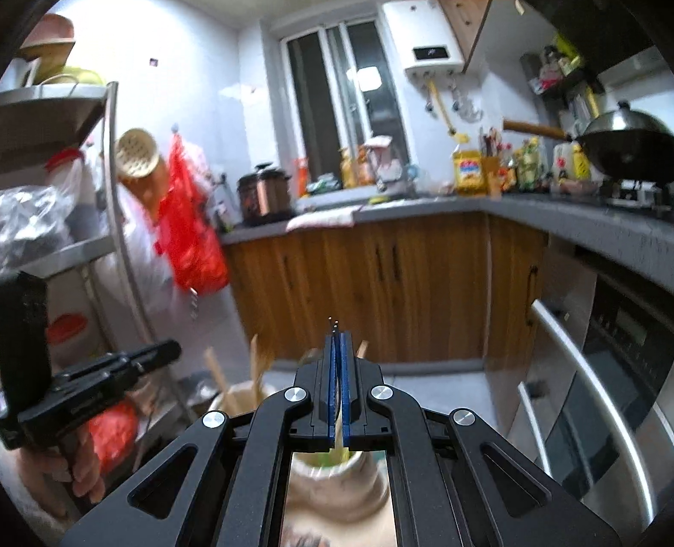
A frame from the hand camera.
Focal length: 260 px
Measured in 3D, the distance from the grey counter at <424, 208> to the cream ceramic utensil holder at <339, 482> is 34.8 inches.
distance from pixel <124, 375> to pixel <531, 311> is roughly 27.5 inches
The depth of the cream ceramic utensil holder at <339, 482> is 7.3 inches.
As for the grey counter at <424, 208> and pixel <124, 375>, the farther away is the grey counter at <424, 208>.
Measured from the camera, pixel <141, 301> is 18.8 inches away.
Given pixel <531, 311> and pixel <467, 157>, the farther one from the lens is pixel <467, 157>.
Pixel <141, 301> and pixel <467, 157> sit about 55.7 inches from each other.
